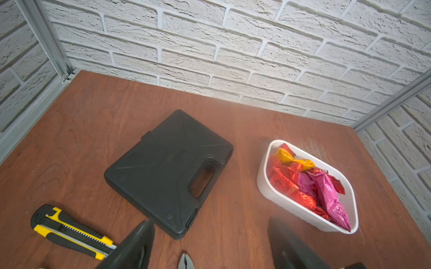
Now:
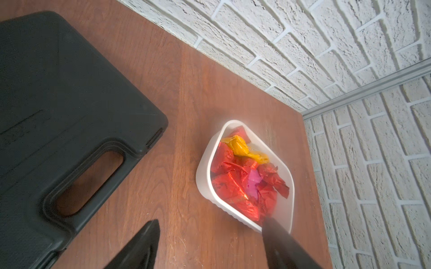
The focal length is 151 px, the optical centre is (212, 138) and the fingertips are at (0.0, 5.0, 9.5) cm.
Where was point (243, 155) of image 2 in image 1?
[289, 161]
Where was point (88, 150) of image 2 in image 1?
[201, 164]
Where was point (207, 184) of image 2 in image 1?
[266, 183]
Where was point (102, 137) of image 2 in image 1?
[205, 157]
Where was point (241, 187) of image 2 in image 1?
[292, 181]
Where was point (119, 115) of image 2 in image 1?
[210, 147]
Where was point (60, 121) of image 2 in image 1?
[189, 152]
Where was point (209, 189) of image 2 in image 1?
[268, 186]
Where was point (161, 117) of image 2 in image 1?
[230, 145]
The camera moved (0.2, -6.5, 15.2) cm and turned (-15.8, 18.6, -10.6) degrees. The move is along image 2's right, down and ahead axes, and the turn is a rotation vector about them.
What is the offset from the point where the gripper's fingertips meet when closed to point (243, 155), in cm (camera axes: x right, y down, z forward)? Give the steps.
In image 1: (289, 161)
Lens distortion: small
Without the rotation = (289, 161) rotated by (15.8, -18.6, 10.6) degrees = (233, 127)
Parallax in y = 127 − 155 = -28 px
Pixels from centre = 127 − 138 = -11 px
Depth = (focal length × move down − pixels from centre × move ahead) / parallax = (151 × (-6.5) − (-11) × 15.2) / (-28) = (-981.5 − (-167.2)) / (-28) = -814.3 / (-28) = 29.1 cm
Right of the camera ≈ 6.1 cm
Down from the camera ≈ 3.0 cm
Offset = (right, down, depth) − fingertips = (6.1, 3.0, 29.1) − (0.0, 5.0, 9.5) = (6.1, -2.0, 19.6) cm
Between the fingers? no
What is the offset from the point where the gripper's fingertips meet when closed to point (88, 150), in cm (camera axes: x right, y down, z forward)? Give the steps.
In image 1: (201, 164)
Lens distortion: small
Without the rotation = (201, 164) rotated by (15.8, -18.6, 10.6) degrees = (148, 115)
Parallax in x = 148 − 88 = 60 px
Pixels from centre = 148 − 212 = -64 px
Depth = (focal length × move right − pixels from centre × move ahead) / parallax = (151 × 0.2 − (-64) × 15.2) / 60 = (30.2 − (-972.8)) / 60 = 1003 / 60 = 16.7 cm
Right of the camera = (x − centre x) × depth / focal length = (88 − 212) × 16.7 / 151 = -13.7 cm
Down from the camera = (y − centre y) × depth / focal length = (150 − 138) × 16.7 / 151 = 1.3 cm
Offset = (right, down, depth) − fingertips = (-13.7, 1.3, 16.7) − (0.0, 5.0, 9.5) = (-13.7, -3.7, 7.2) cm
Between the fingers? no
